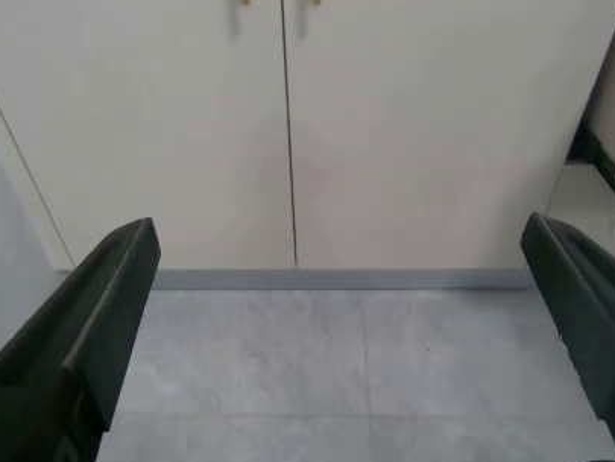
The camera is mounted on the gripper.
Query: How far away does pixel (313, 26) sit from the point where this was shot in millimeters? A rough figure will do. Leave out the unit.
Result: 616
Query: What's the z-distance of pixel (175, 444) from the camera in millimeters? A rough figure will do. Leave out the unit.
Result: 733
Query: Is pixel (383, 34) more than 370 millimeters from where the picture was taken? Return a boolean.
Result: True
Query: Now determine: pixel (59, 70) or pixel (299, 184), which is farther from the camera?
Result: pixel (299, 184)
